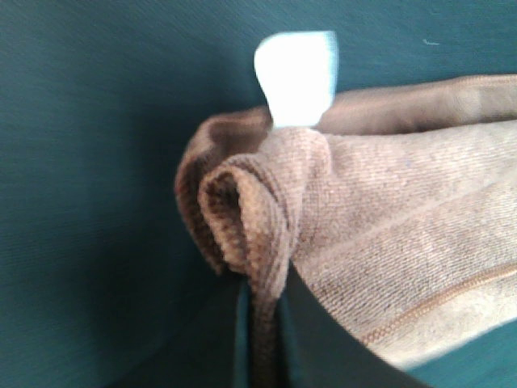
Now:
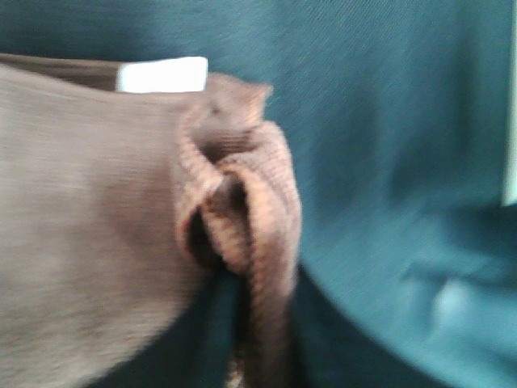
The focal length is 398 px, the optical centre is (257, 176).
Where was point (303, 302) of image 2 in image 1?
on the gripper
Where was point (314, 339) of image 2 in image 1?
on the gripper
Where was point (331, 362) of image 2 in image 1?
on the gripper
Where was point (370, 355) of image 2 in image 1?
on the gripper
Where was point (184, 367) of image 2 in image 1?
on the gripper
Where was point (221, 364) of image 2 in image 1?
on the gripper
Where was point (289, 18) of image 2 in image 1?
out of view
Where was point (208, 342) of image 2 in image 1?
on the gripper
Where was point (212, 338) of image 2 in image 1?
on the gripper
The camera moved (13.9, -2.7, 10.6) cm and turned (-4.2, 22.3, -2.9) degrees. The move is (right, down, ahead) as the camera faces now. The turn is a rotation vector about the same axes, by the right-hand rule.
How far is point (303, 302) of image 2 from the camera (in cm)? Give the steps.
Same point in image 1: it moves with the camera, so can't triangulate
Depth by eye ≈ 8.7 cm
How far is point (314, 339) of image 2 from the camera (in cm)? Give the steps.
Same point in image 1: it moves with the camera, so can't triangulate
Depth by eye ≈ 7.4 cm
